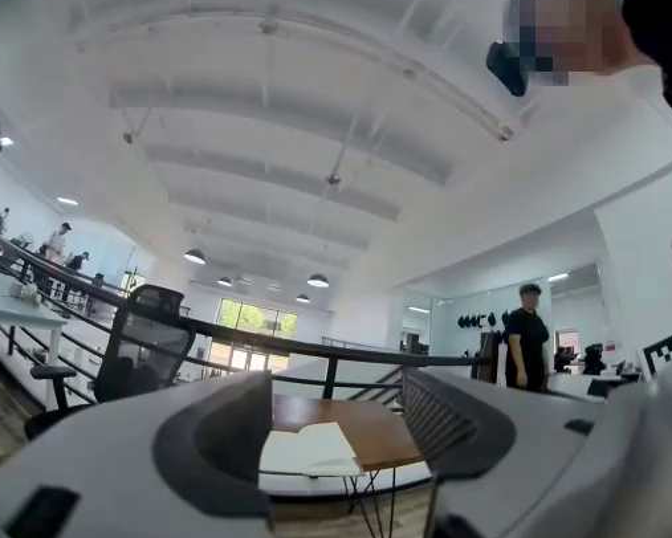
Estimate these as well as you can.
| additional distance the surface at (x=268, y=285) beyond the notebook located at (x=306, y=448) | 18 ft. |
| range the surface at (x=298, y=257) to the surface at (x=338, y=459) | 19 ft. |
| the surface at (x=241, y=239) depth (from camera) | 18 ft. |
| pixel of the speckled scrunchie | Can't see any speckled scrunchie. |
